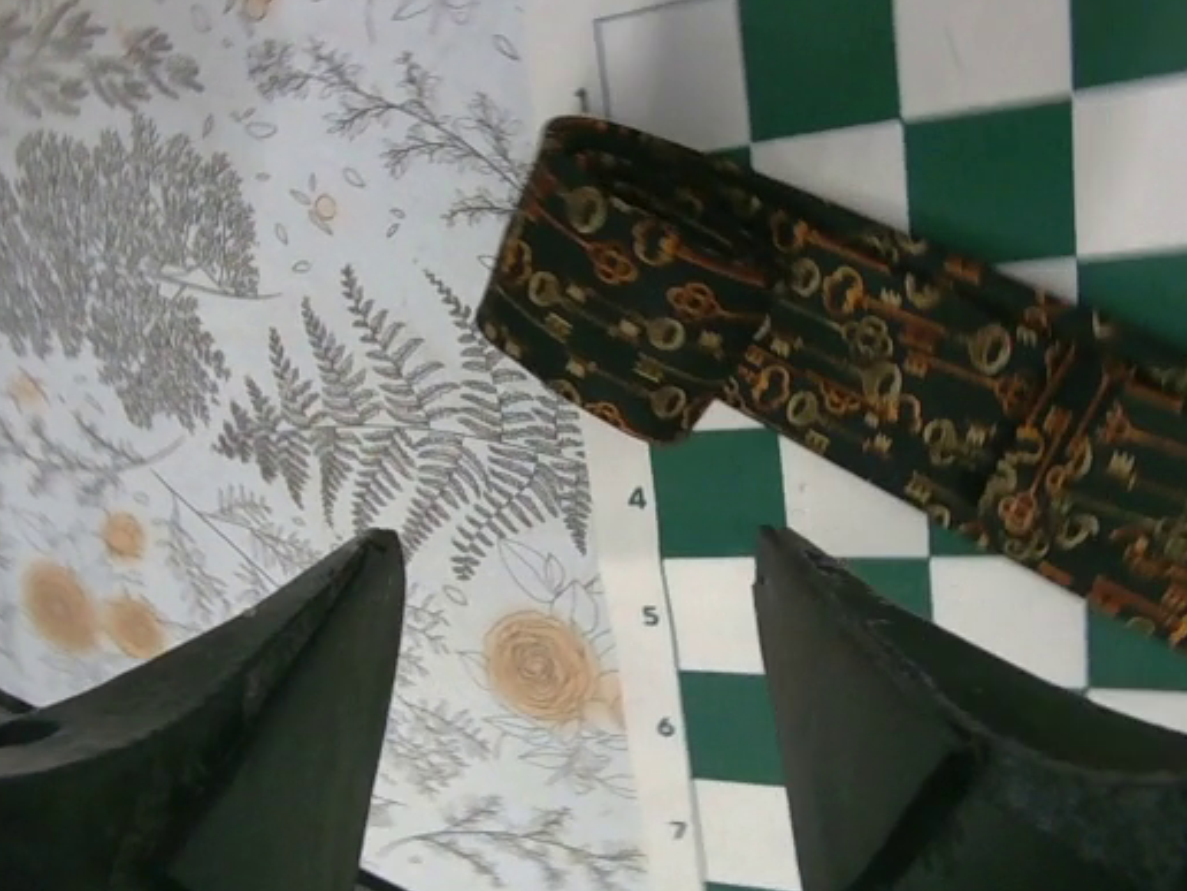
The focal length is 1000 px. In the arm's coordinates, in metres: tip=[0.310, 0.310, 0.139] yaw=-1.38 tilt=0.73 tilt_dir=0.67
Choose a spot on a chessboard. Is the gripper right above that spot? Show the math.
Chessboard: at (1172, 79)
Spot straight below the gripper: (763, 390)
Error right in the picture ≈ 0.087 m
Error up in the picture ≈ 0.075 m
Picture right, in the arm's axes = (cos(yaw), sin(yaw)) = (cos(-1.38), sin(-1.38)) = (0.190, -0.982)
Picture up, in the arm's axes = (-sin(yaw), cos(yaw)) = (0.982, 0.190)
Move = error right × picture right + error up × picture up = 0.087 × (0.190, -0.982) + 0.075 × (0.982, 0.190) = (0.090, -0.071) m
Goal = tip + move = (0.310, 0.310) + (0.090, -0.071) = (0.400, 0.239) m
Length of the move = √(0.090² + (-0.071)²) = 0.115 m
Lined up (within 0.02 m)? 0.115 ≥ 0.02, so no
